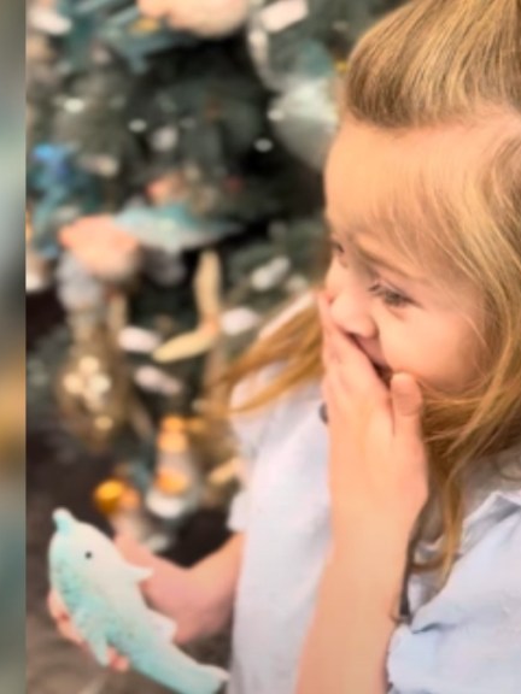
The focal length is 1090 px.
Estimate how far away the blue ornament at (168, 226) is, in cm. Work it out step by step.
Edge pixels: (114, 216), (238, 229)
Actual size ~ 9.2 cm
Apparent size = sqrt((238 - 114)**2 + (229 - 216)**2) = 125 px
Distance from the camera = focal length * actual size / apparent size = 1090 * 9.2 / 125 = 80.2 cm
